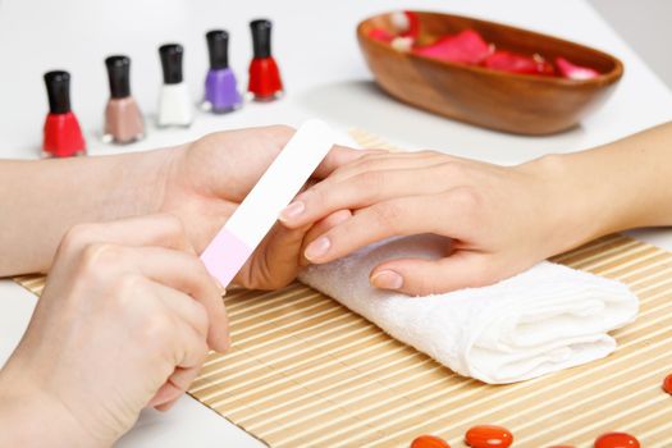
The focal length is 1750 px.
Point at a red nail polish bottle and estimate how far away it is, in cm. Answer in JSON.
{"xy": [60, 119], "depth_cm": 140.5}
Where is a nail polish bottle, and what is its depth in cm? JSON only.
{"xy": [122, 105], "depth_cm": 143.4}
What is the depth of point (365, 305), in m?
1.178
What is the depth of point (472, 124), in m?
1.490
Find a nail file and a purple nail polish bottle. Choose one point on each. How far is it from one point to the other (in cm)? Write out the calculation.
Nail file: at (268, 200), depth ≈ 114.4 cm
Purple nail polish bottle: at (220, 76), depth ≈ 150.1 cm
Gap in the image plane ≈ 12.4 cm
Depth gap = 150.1 − 114.4 = 35.7 cm
Distance = √(gap in the image plane² + depth gap²) = √(12.4² + 35.7²) = 37.8 cm
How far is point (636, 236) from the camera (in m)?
1.298
